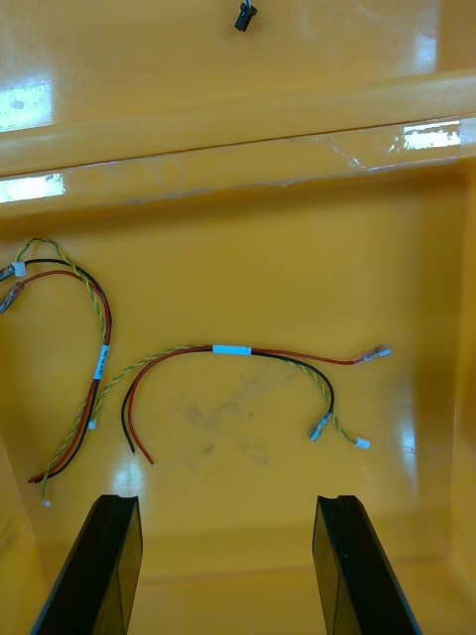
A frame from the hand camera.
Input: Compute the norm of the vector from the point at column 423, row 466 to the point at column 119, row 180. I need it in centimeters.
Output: 25.8
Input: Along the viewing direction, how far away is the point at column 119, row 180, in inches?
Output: 5.9
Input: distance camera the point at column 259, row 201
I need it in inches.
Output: 8.4
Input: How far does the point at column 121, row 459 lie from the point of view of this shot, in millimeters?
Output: 262
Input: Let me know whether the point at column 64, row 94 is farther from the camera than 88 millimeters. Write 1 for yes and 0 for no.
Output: 1
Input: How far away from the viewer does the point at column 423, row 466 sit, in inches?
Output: 10.3
